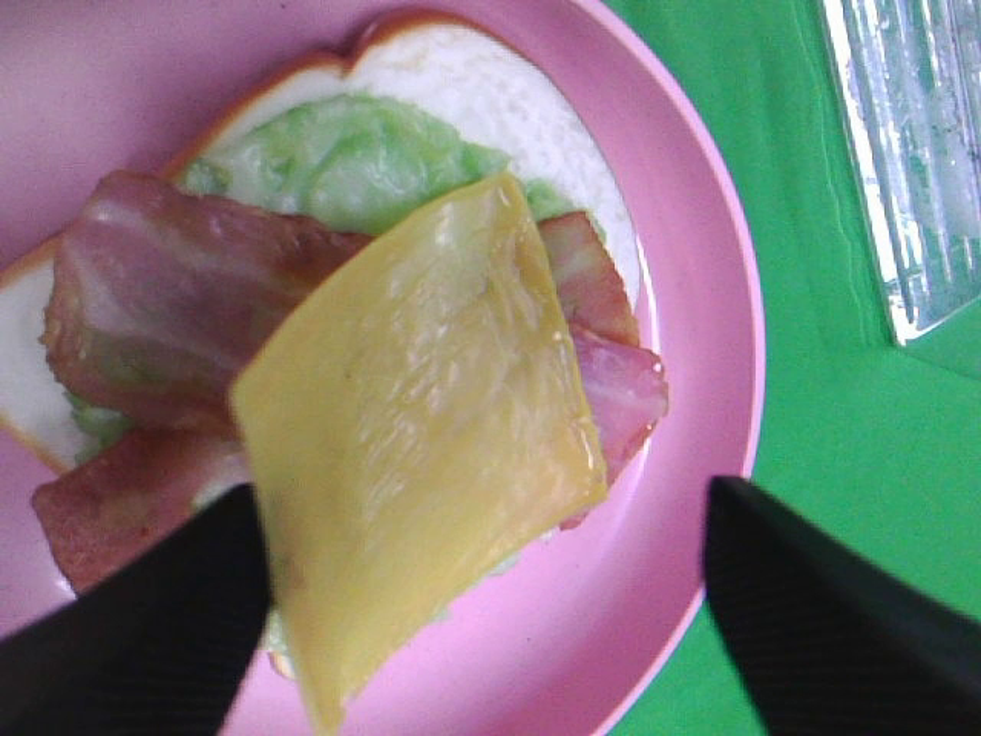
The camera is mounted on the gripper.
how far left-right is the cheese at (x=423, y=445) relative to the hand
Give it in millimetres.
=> 12 millimetres to the left.
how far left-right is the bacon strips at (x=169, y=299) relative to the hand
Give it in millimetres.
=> 56 millimetres to the left.
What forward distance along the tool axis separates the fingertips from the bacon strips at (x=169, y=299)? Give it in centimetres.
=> 2.8 centimetres.
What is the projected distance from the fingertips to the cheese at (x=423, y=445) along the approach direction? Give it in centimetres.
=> 2.6 centimetres.
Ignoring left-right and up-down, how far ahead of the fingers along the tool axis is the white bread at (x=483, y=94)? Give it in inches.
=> 2.6 inches.
